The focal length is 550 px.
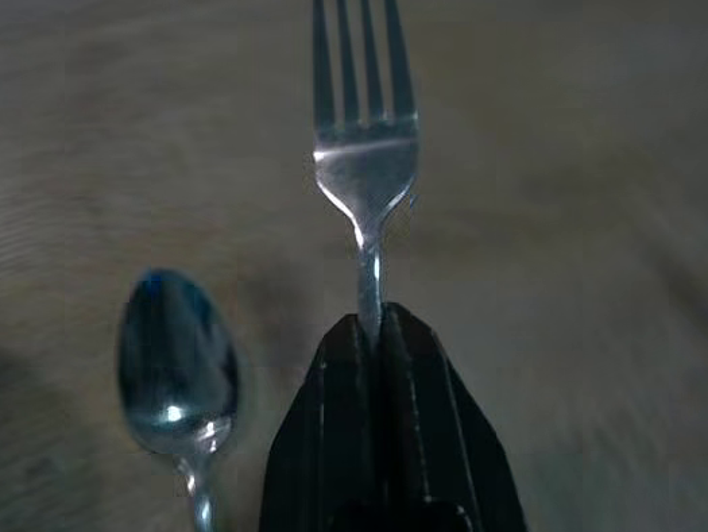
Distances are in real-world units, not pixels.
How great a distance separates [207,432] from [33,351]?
0.251 ft

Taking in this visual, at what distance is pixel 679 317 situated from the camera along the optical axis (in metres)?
0.23

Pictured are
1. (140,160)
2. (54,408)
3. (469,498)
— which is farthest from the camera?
(140,160)

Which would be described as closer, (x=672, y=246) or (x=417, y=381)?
(x=417, y=381)

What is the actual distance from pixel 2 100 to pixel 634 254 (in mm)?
287

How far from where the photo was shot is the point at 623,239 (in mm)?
247

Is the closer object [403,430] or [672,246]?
[403,430]

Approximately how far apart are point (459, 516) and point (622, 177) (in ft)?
0.79

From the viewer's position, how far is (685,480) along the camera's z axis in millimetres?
203

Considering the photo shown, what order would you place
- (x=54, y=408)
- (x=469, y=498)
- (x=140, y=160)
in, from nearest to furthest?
(x=469, y=498), (x=54, y=408), (x=140, y=160)

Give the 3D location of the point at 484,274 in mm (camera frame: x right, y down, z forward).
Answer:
(54, 4, 229)

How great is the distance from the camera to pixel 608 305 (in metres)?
0.23

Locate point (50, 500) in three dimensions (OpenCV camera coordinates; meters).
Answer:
(-0.095, 0.074, 0.171)

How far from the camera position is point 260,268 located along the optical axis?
0.22 m

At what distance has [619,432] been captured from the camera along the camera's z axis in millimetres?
207

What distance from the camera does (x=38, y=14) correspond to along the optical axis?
10.49 inches

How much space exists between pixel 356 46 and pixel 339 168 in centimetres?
3.4

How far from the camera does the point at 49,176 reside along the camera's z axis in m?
0.23

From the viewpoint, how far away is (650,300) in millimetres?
235

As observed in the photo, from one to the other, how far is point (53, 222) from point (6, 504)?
0.339ft

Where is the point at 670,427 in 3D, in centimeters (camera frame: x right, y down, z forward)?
(11.7, 6.0, 21.1)

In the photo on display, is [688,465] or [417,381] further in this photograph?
[688,465]
